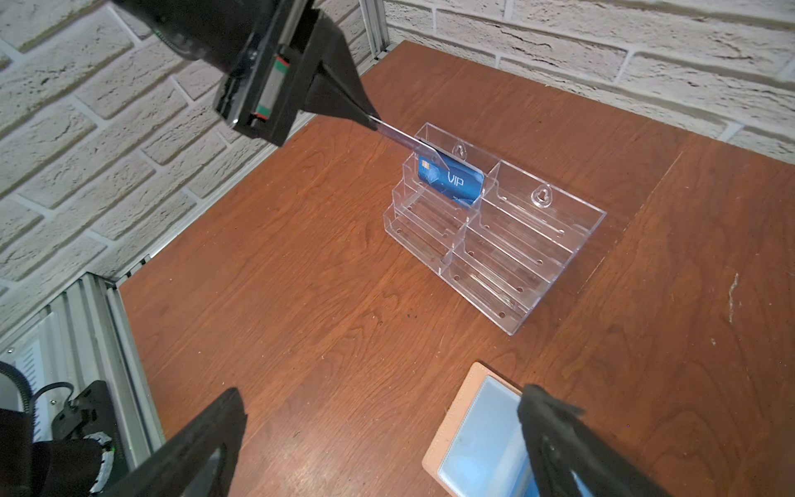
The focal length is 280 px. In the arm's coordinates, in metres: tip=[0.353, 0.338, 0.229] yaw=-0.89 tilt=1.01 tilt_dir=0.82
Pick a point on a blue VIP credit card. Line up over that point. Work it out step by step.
Blue VIP credit card: at (456, 182)
Going straight down, the gripper lands at: (433, 413)
Gap right in the image ≈ 0.049 m
Gap up in the image ≈ 0.209 m
Image right, in the arm's axes = (cos(yaw), sin(yaw)) = (cos(-0.89), sin(-0.89)) = (0.629, -0.777)
Image up, in the arm's axes = (-sin(yaw), cos(yaw)) = (0.777, 0.629)
Move = gap right × image right + gap up × image up = 0.049 × (0.629, -0.777) + 0.209 × (0.777, 0.629) = (0.193, 0.093) m
New position = tip + move = (0.353, 0.338) + (0.193, 0.093) = (0.546, 0.431) m
Length of the move = √(0.193² + 0.093²) = 0.214 m
Lined up already (within 0.02 m)? 0.214 ≥ 0.02, so no
